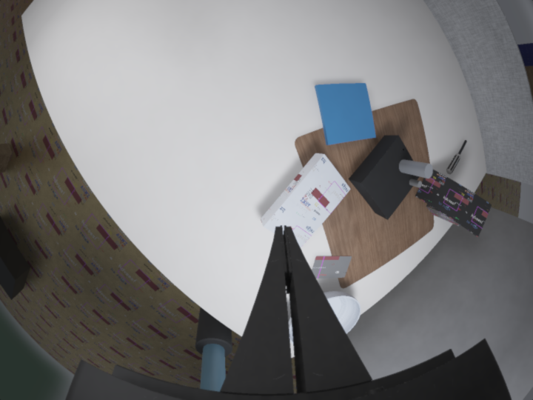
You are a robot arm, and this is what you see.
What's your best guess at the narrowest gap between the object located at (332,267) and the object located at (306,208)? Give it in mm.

40

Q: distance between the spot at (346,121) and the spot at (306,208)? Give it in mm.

164

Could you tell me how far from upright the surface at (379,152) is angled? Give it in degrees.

0

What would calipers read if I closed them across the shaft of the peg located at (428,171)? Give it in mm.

24

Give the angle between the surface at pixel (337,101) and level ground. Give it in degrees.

0

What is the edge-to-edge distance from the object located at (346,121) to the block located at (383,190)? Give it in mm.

16

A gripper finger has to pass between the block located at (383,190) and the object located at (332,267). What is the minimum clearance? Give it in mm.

102

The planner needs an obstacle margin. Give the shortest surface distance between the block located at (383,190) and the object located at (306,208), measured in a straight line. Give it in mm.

9

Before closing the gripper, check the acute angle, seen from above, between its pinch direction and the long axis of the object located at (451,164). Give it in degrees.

45

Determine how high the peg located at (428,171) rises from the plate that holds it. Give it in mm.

63

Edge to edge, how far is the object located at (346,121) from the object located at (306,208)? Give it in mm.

24

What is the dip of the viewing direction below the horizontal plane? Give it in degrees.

73

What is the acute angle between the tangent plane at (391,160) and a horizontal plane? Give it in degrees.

0

